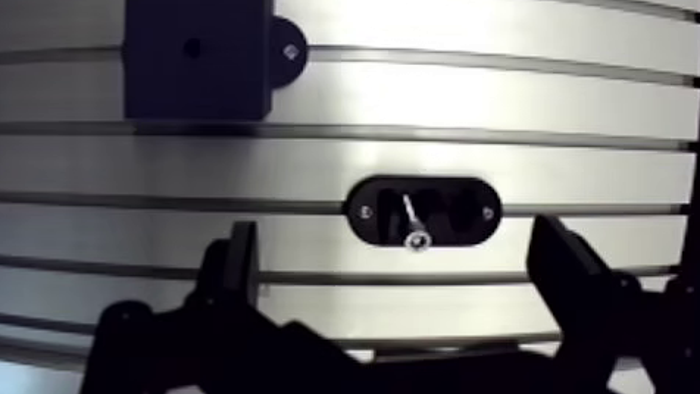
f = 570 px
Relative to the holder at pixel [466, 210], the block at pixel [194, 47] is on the left in the image.
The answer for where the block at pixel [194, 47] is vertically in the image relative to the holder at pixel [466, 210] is up.
